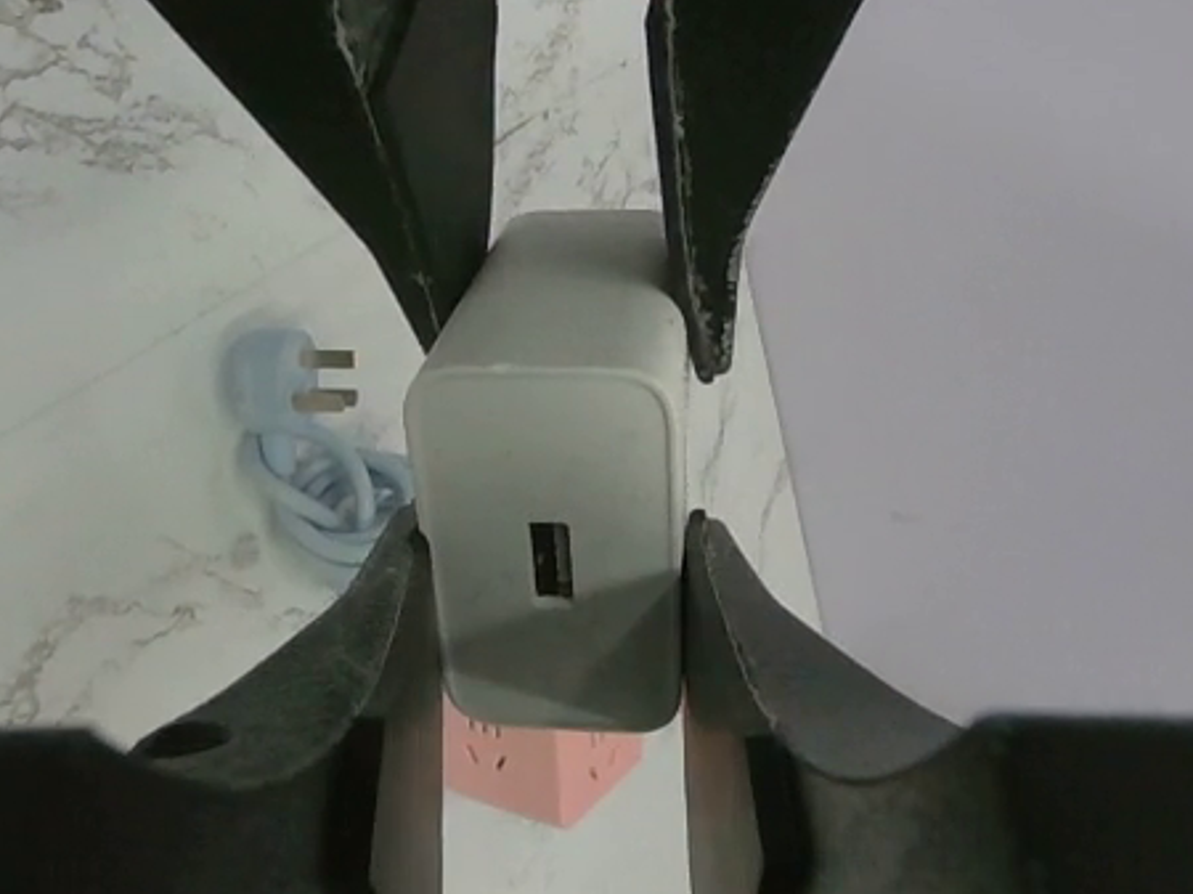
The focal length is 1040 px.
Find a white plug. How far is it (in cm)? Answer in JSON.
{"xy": [544, 401], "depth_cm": 11.6}
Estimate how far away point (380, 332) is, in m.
0.418
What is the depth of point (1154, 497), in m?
0.642
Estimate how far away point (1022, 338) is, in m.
0.634
